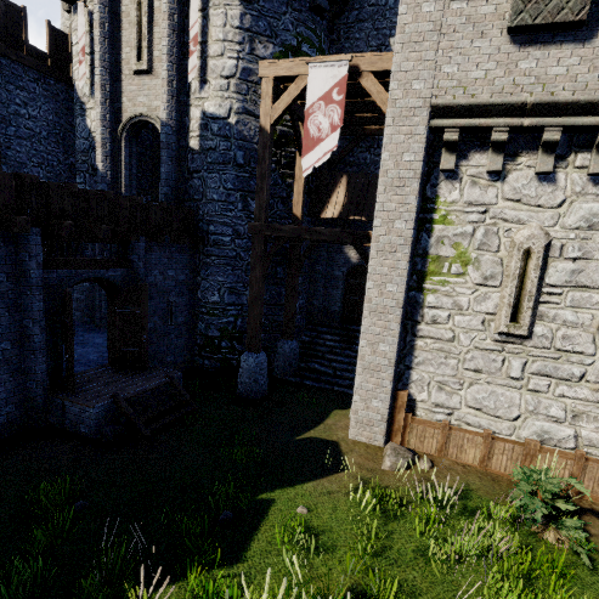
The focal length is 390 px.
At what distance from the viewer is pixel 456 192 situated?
9.13 metres

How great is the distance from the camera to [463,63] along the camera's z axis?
333 inches

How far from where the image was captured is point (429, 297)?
9548mm

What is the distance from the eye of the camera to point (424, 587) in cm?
551

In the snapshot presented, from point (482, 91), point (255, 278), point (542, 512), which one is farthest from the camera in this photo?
point (255, 278)

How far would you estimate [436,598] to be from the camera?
533cm

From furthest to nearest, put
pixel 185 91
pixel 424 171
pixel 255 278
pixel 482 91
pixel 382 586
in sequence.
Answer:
pixel 185 91, pixel 255 278, pixel 424 171, pixel 482 91, pixel 382 586

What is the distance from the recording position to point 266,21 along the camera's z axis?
1377 cm

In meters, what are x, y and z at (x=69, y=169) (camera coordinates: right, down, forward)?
(-9.62, -5.39, 17.55)

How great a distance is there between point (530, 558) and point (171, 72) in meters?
16.3

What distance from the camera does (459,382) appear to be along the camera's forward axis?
9399 mm

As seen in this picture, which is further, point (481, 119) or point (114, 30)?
point (114, 30)

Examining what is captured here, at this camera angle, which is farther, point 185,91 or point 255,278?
point 185,91

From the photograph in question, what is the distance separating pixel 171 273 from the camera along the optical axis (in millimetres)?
13570

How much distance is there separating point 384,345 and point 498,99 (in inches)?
231

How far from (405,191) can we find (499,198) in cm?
214

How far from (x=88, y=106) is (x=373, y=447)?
16256 millimetres

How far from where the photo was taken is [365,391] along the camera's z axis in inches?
389

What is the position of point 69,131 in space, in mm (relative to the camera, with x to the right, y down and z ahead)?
(-9467, -6874, 17410)

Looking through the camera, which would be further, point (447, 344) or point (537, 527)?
point (447, 344)

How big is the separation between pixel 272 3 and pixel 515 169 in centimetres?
1028

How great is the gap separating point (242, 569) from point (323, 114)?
10.3 m

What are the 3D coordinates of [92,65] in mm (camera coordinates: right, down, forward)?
(-7635, -8664, 15779)
